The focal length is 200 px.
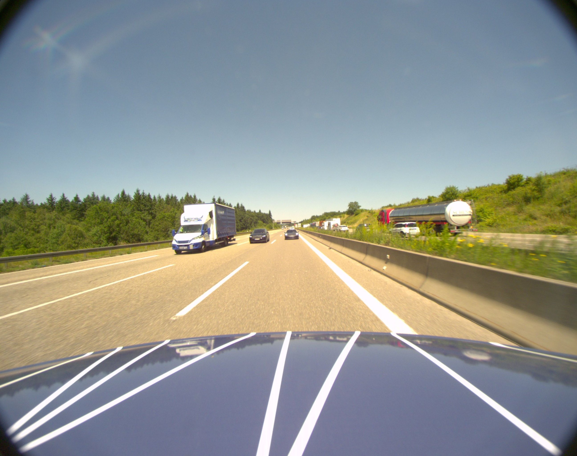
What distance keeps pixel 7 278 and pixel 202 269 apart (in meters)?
9.25

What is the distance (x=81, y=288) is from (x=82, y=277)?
250cm

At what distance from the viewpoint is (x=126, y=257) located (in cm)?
1526

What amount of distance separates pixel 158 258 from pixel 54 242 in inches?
2769

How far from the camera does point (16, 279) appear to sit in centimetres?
881

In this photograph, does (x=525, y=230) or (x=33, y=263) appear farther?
(x=525, y=230)

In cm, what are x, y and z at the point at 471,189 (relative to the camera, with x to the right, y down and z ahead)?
(3149, -700, 3517)

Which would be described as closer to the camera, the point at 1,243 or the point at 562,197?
the point at 562,197

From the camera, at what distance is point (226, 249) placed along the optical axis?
17544 mm

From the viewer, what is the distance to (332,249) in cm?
1347

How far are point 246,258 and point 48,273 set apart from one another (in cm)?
946

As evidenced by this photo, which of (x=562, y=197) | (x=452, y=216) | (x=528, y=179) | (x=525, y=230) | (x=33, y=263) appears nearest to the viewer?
(x=33, y=263)

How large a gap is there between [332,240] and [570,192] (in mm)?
28657

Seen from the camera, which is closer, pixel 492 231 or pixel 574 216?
pixel 574 216

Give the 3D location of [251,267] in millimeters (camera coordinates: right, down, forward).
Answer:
(-1631, 1604, 8639)

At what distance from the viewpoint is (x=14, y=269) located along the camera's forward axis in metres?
11.4

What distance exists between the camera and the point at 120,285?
6.58 metres

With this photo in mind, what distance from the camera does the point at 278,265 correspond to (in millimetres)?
8907

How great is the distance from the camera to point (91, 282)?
23.4 ft

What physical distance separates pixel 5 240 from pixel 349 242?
82.3 m

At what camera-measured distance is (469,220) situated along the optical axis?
17.9m

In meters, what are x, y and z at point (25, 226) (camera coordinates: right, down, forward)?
(-70.15, -0.95, 53.91)

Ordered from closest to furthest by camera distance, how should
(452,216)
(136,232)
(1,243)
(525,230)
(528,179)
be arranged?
(452,216), (525,230), (528,179), (1,243), (136,232)
